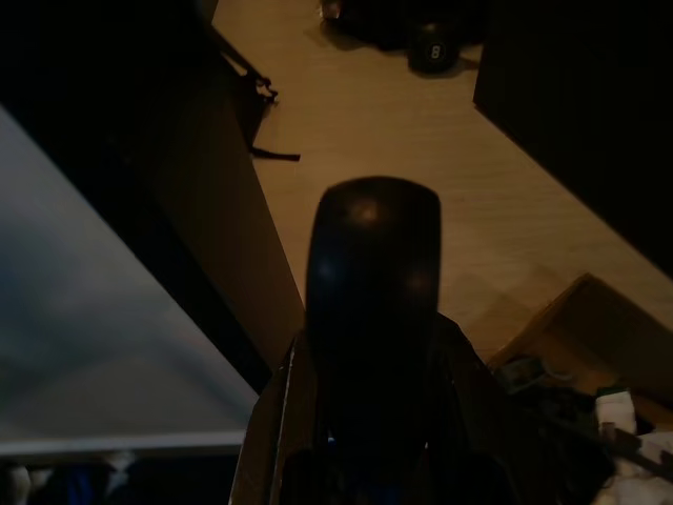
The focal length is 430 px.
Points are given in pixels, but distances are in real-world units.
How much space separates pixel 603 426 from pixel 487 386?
25.07 inches

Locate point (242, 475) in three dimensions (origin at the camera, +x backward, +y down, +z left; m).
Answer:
(-0.063, 0.034, 0.014)

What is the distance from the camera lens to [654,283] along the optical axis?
2.556ft

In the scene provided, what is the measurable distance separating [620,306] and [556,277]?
221 millimetres

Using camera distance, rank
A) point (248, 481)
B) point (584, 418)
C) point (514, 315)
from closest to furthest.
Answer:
point (248, 481)
point (584, 418)
point (514, 315)

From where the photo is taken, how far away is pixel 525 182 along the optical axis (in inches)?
35.66

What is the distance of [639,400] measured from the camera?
0.601m

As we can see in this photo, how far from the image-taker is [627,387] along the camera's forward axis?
625mm

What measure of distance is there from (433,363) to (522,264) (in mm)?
812

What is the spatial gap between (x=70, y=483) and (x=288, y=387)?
711mm

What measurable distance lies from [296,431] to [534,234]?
87.8 cm

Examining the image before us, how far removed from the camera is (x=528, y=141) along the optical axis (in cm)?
92.1

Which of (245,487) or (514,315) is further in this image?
(514,315)

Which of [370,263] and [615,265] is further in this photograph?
[615,265]

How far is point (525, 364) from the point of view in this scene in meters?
0.660

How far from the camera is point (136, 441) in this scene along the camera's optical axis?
568 mm

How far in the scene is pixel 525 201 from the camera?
34.71 inches

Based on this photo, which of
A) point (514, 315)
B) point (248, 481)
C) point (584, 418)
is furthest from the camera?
point (514, 315)

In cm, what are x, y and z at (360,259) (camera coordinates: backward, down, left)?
(-6.6, 0.2, -0.4)

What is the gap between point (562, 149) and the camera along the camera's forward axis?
0.857 m

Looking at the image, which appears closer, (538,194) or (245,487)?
(245,487)

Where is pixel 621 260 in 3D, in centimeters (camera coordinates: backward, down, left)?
(-80.7, 2.7, -54.9)
